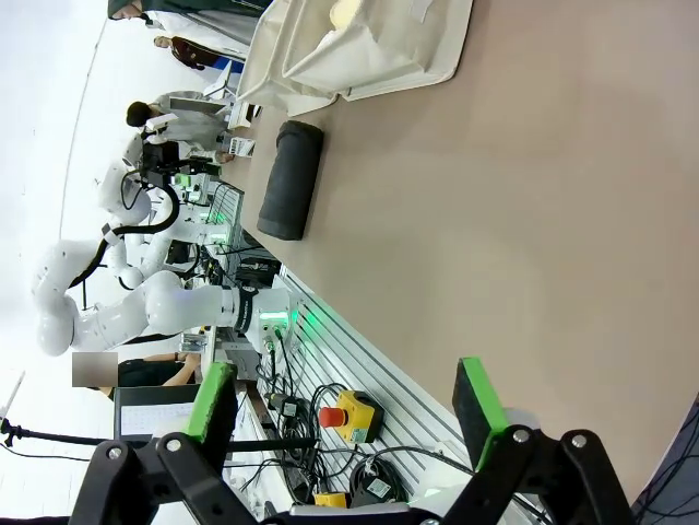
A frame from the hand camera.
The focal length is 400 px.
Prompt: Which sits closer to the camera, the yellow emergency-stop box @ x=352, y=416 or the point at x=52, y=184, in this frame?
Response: The yellow emergency-stop box @ x=352, y=416

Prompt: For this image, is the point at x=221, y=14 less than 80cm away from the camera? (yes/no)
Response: No

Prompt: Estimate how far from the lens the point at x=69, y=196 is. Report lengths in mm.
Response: About 4547mm

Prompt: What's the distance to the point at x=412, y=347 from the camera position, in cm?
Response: About 41.1cm

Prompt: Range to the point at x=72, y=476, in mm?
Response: About 2774mm

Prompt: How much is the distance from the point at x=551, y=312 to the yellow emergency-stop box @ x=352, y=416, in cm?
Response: About 48.2cm

